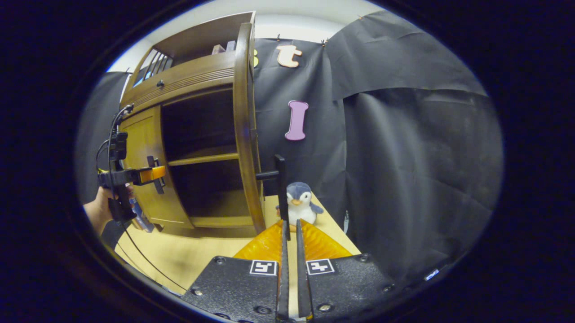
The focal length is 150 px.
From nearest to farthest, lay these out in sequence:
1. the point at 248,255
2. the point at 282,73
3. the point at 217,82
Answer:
the point at 248,255 → the point at 217,82 → the point at 282,73

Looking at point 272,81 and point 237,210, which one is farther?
point 272,81

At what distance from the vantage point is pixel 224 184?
0.82m

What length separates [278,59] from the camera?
1.00 m

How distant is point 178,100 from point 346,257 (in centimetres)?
53.1

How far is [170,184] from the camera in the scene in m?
0.39

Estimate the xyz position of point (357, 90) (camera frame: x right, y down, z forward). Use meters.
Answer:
(0.443, -0.540, 0.729)

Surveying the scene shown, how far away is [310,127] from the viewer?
3.786 feet

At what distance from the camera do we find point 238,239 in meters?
0.54

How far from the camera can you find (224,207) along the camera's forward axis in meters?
0.64

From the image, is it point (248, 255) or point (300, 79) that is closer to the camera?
point (248, 255)

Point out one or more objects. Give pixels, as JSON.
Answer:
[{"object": "light wooden table", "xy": [179, 255]}, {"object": "plush penguin", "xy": [300, 204]}]

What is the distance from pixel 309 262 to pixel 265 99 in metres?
1.23

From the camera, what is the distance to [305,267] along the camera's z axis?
0.06 metres

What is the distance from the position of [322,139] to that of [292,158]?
1.032 feet

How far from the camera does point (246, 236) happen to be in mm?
566

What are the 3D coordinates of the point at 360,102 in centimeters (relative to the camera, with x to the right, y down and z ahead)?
(46.1, -45.3, 76.8)

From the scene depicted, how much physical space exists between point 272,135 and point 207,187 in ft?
2.21
